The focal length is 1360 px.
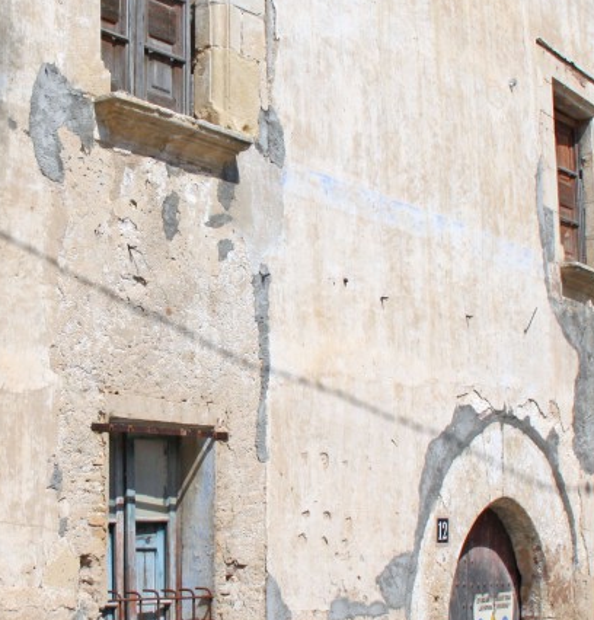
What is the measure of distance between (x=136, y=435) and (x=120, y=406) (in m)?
0.29

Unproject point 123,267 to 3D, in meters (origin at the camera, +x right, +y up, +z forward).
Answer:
(-0.79, 0.19, 6.21)

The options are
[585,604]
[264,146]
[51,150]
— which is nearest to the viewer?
[51,150]

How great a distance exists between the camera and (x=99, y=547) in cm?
589

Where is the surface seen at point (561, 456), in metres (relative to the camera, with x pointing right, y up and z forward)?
(1.85, -1.03, 9.42)

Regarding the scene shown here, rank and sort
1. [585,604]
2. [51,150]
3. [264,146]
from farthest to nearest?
[585,604], [264,146], [51,150]

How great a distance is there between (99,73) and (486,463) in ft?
12.3

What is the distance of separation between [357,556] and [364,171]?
2178 millimetres

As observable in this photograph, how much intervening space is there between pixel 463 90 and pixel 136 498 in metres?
3.83

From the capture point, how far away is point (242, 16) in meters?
7.01

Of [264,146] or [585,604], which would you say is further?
[585,604]

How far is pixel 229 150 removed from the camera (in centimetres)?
671

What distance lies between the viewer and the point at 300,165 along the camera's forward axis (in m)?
7.29

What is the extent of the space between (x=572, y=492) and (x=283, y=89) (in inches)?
155

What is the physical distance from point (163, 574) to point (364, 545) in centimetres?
142

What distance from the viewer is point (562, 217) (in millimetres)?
10169

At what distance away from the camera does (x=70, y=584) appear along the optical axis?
226 inches

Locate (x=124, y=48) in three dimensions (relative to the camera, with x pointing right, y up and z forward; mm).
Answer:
(-834, 1265, 6632)

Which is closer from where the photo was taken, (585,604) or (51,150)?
(51,150)

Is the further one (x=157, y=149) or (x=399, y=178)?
(x=399, y=178)

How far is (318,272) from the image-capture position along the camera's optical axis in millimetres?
7299

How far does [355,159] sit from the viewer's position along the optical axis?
7706 millimetres

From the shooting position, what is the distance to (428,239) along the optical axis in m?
8.21
